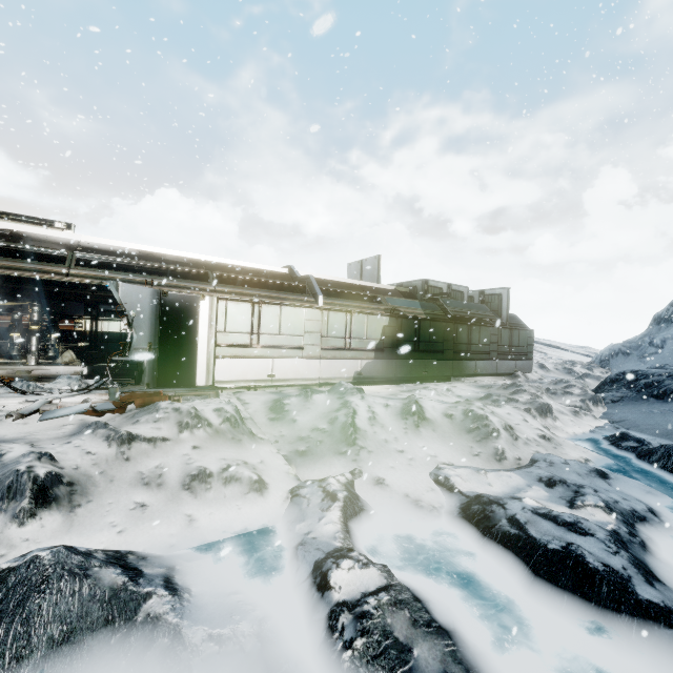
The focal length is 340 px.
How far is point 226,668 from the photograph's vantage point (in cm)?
290

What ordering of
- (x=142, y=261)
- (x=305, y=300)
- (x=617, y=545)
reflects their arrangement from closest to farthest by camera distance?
1. (x=617, y=545)
2. (x=142, y=261)
3. (x=305, y=300)

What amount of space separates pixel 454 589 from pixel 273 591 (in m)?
2.19

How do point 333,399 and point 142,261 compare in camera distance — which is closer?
point 333,399

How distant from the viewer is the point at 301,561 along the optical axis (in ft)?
13.6

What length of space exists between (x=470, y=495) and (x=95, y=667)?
17.6ft

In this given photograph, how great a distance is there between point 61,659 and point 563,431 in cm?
1247

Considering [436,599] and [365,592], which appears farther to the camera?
[436,599]

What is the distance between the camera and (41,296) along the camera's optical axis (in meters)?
13.6

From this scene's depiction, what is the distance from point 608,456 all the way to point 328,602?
9.78m

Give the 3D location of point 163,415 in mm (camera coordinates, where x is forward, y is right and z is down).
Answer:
(6508, -3345, 1535)

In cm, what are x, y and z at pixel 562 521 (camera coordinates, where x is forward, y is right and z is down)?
(471, 316, 259)

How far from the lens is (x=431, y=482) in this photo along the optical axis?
21.5 ft

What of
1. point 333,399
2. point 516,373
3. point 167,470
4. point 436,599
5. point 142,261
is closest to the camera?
point 436,599

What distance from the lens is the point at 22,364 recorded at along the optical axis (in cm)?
1301

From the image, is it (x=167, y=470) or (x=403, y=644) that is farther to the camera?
(x=167, y=470)

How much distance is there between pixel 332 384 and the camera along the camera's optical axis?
12.3 metres

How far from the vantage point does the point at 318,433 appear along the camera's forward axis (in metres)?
7.69

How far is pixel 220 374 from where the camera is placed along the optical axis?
10156 mm

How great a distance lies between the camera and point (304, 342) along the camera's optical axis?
11664mm

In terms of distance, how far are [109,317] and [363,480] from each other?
14.9m

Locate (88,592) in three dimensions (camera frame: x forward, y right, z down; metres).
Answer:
(3.18, -2.34, 2.42)

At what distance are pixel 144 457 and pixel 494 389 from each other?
1302 cm
